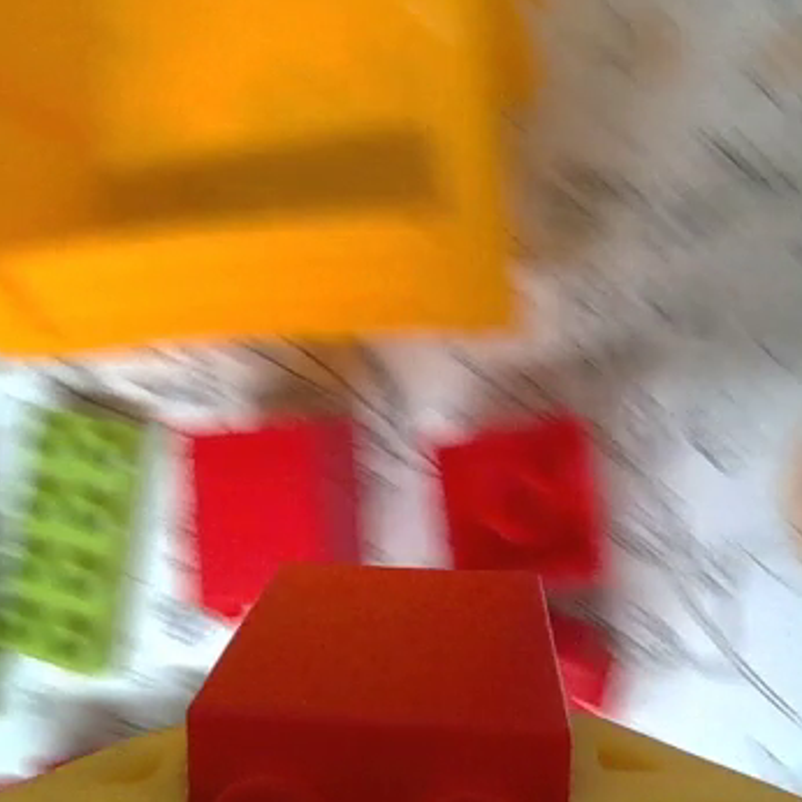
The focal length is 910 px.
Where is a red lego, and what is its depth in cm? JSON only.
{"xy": [381, 722], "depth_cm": 6.6}
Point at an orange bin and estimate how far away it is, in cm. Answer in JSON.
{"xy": [163, 103], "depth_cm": 22.4}
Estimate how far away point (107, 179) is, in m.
0.225
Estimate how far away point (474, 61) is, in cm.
13.1
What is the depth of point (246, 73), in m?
0.217
